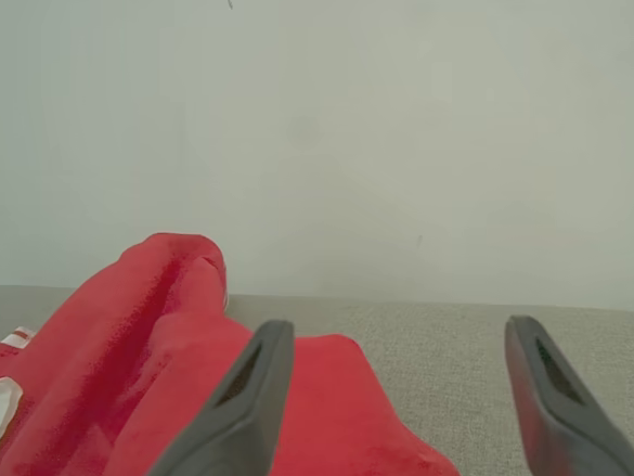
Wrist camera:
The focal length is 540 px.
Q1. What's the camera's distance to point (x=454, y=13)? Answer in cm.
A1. 51.6cm.

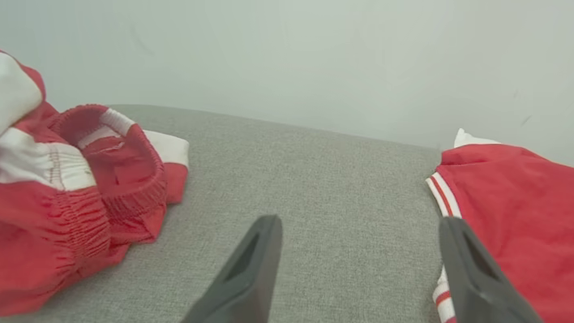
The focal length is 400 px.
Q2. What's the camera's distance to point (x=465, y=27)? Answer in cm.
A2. 52.8cm.

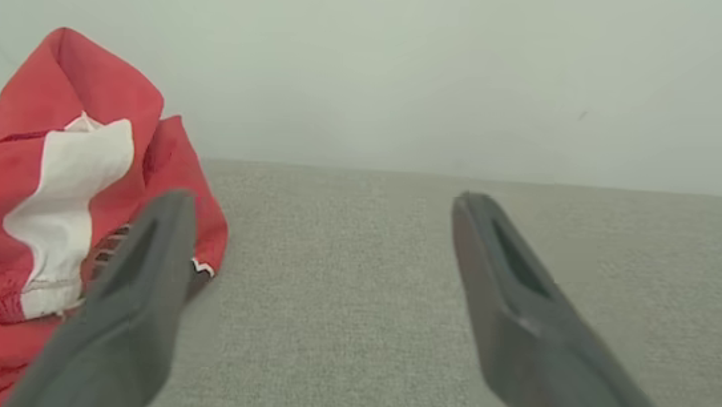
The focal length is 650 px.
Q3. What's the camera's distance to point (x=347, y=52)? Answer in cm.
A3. 61.5cm.

